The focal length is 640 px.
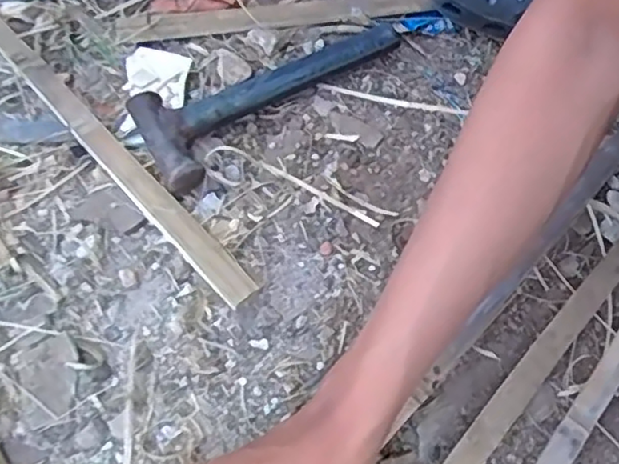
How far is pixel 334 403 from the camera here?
15.14 inches

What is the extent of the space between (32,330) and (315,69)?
0.280 meters

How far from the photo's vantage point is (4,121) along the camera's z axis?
0.569 meters

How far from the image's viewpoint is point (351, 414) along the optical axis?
1.229 feet

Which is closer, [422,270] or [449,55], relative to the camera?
[422,270]

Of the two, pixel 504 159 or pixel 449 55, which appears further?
pixel 449 55

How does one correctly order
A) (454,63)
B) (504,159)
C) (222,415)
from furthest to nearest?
1. (454,63)
2. (222,415)
3. (504,159)

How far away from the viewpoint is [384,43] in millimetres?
546

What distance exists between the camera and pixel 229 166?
530 millimetres

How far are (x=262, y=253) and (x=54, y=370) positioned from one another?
154 millimetres

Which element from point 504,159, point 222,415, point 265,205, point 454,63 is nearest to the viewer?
point 504,159

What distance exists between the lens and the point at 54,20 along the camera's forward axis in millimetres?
606

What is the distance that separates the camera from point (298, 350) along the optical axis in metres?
0.480

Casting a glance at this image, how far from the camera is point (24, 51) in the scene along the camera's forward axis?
0.577 metres

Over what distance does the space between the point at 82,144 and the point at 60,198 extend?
0.044 metres

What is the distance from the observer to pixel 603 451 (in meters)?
0.433

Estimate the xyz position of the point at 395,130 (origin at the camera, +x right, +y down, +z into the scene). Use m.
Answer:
(0.074, -0.087, 0.537)

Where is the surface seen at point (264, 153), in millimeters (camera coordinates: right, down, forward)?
(-35, -65, 533)

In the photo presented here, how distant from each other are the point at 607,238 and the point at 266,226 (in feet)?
0.884

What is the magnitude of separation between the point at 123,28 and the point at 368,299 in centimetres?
32.3

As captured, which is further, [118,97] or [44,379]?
[118,97]

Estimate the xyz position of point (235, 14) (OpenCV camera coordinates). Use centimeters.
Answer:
(-6.6, -19.8, 58.1)

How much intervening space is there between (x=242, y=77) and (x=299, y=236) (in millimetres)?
157
